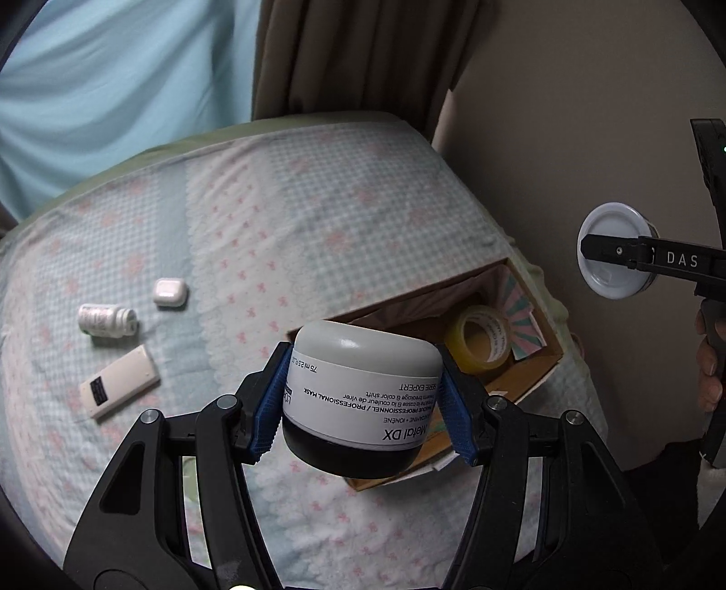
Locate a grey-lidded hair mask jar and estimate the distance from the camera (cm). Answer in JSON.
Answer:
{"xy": [363, 386], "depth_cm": 7.2}

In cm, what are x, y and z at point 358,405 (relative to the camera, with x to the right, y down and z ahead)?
(-0.1, 3.4, 7.0)

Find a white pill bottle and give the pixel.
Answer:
(107,320)

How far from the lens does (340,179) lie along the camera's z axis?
0.517 m

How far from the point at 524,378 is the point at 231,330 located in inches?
15.41

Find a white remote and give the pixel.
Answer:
(119,387)

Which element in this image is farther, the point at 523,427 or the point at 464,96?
the point at 464,96

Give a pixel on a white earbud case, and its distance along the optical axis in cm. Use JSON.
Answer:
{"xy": [170, 293], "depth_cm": 33.4}

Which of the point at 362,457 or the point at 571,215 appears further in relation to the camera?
the point at 571,215

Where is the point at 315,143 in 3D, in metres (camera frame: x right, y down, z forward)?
(-0.106, -0.302, 0.560)

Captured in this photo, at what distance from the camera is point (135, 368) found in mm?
273

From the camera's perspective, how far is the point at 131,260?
0.355 m

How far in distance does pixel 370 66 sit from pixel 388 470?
2.797ft

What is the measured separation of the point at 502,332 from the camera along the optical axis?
37.2 centimetres

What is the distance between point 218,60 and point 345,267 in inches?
29.14

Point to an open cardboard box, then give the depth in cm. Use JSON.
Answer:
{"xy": [522, 291], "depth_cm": 34.5}

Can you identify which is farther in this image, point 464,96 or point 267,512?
point 464,96

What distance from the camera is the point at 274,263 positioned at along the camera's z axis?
406 millimetres

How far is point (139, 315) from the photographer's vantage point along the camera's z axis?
1.051 feet

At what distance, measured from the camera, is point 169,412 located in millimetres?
272

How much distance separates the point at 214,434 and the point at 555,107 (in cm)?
75.5

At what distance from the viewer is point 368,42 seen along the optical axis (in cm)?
53.3
